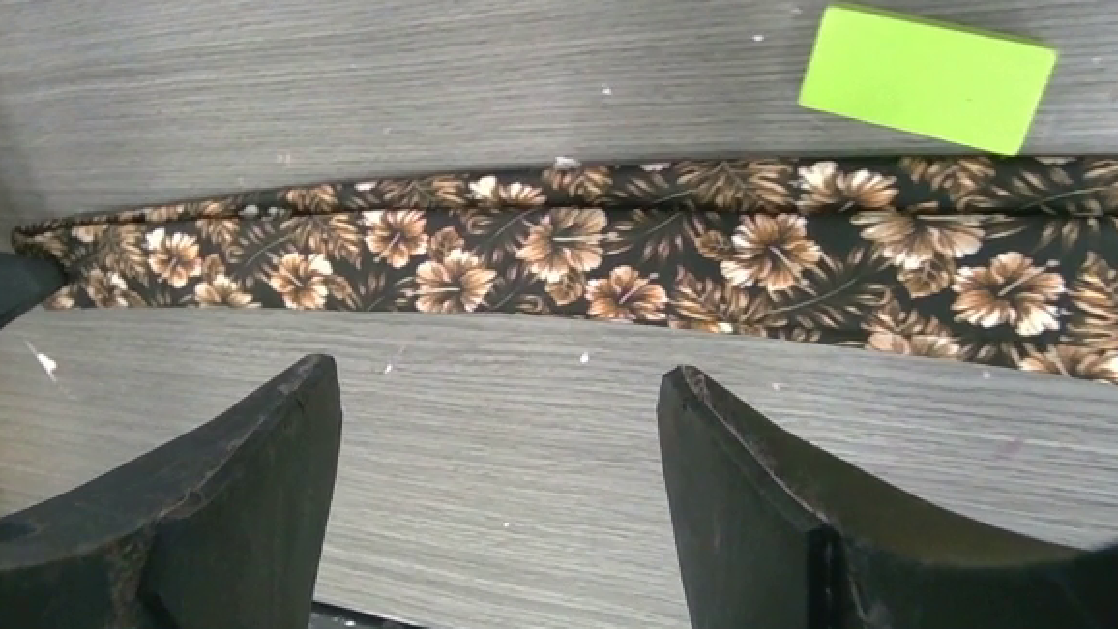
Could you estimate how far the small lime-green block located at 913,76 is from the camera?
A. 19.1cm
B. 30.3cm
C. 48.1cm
A. 19.1cm

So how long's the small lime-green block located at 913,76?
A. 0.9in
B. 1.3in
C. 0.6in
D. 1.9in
D. 1.9in

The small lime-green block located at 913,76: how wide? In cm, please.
2.5cm

